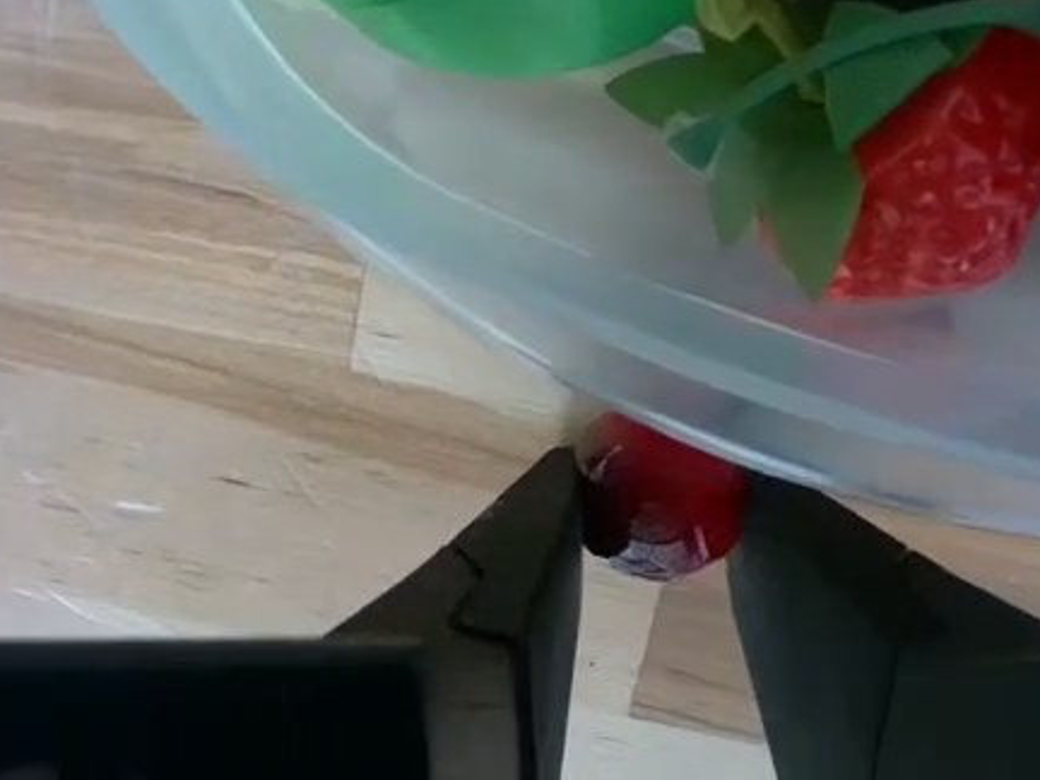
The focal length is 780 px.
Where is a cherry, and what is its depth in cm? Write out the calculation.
Pixel: (663, 499)
Edge pixels: (586, 477), (736, 543)
Apparent span = √((736 - 586)² + (543 - 477)²) = 164 px
True span ≈ 2.0 cm
Depth = focal length · true span / apparent span = 780 · 2.0 / 164 = 9.5 cm
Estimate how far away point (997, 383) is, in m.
0.101
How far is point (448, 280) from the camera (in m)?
0.101
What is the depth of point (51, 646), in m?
0.036
